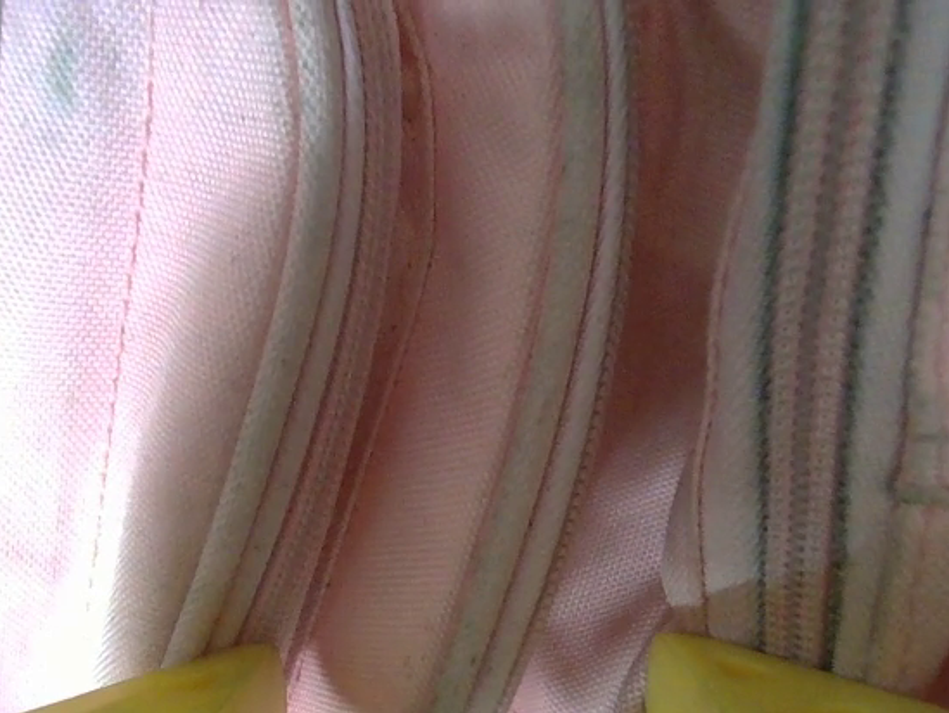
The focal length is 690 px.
lateral correction for the bag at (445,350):
left 0.1 in
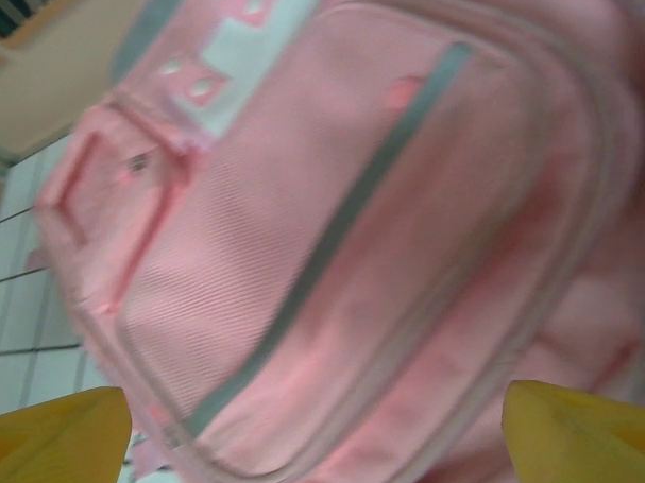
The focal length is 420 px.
lateral correction for the grey reflective strip at (457,54):
right 2.3 in
